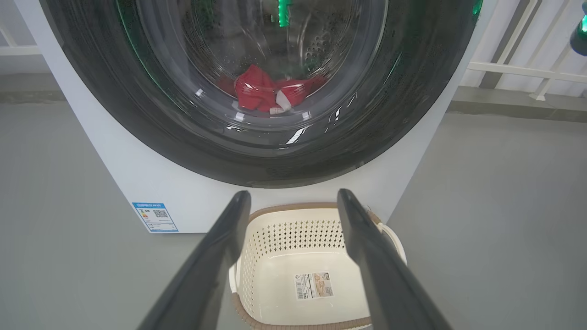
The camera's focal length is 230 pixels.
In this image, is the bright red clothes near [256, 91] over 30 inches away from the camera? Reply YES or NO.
NO

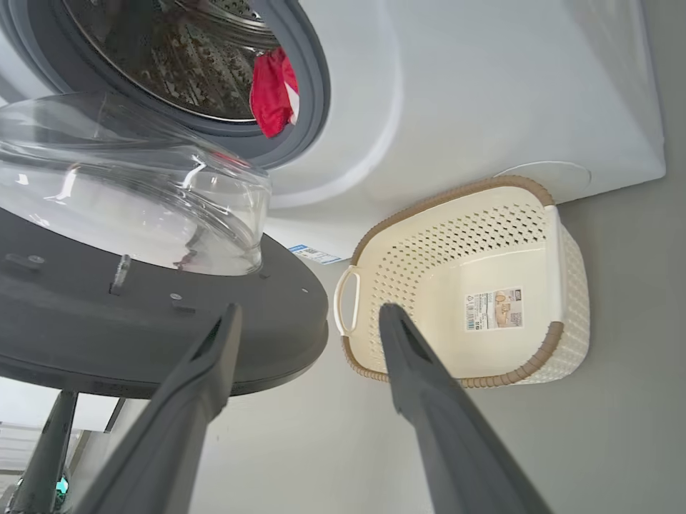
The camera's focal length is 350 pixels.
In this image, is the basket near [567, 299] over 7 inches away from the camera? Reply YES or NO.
YES

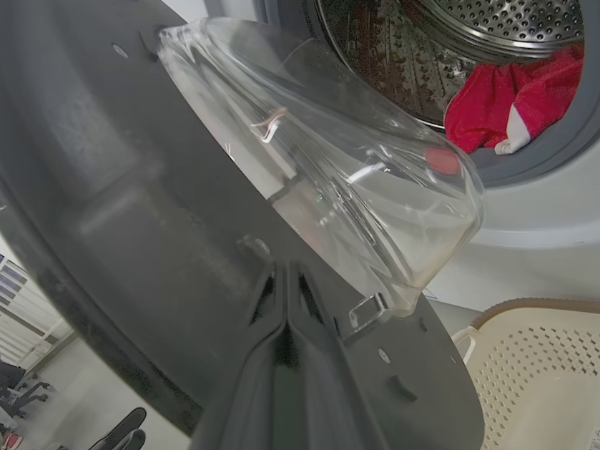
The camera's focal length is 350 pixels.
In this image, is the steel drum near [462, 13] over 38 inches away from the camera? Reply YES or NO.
NO

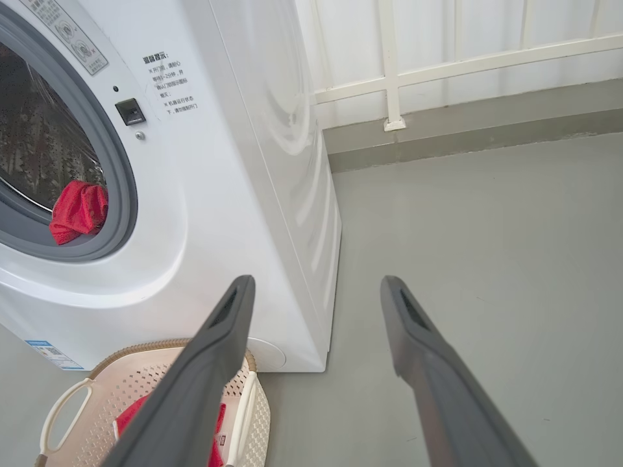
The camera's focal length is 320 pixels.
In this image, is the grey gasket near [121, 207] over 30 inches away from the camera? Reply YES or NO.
NO

